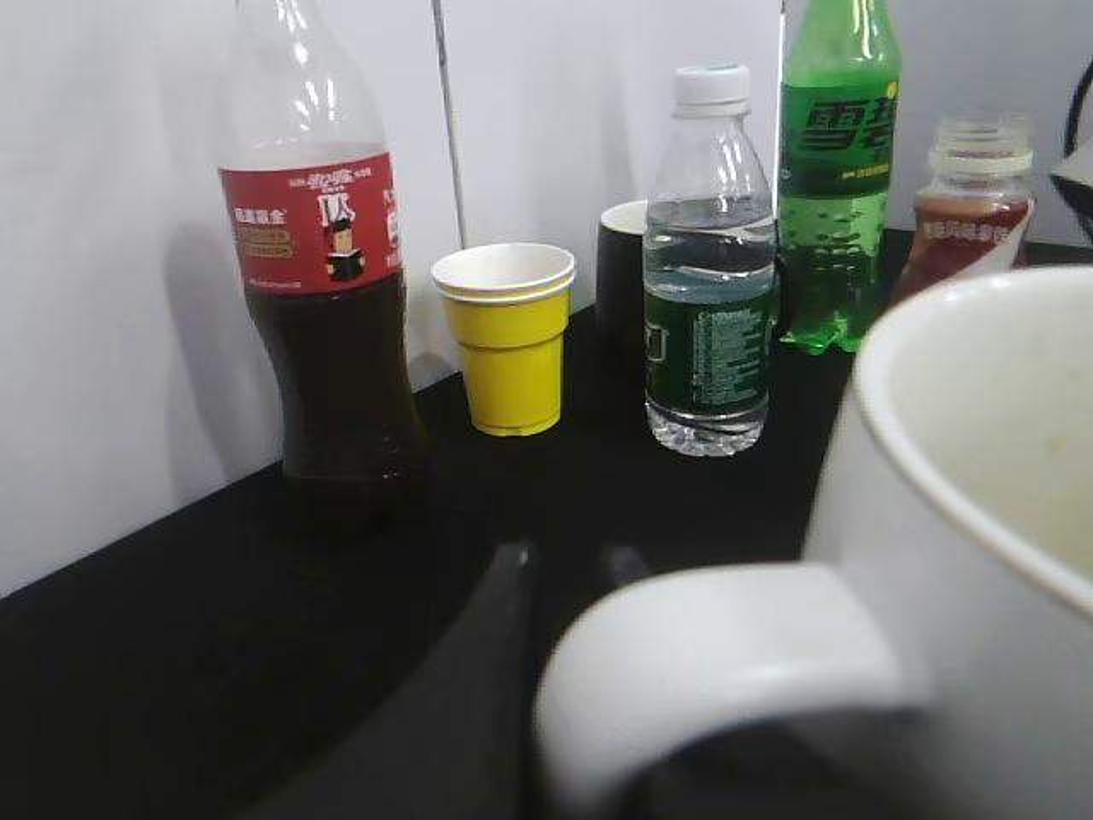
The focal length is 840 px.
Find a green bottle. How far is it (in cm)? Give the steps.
Position in the image: (841, 81)
Edges: (781, 171), (888, 180)
Size in pixels = sqrt((888 - 781)^2 + (180 - 171)^2) = 107 px
Real size ≈ 5.7 cm
Depth = focal length * real size / size in pixels = 840 * 5.7 / 107 = 44.7 cm
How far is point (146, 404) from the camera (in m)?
0.361
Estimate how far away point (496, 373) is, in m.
0.413
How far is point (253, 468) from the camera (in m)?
0.408
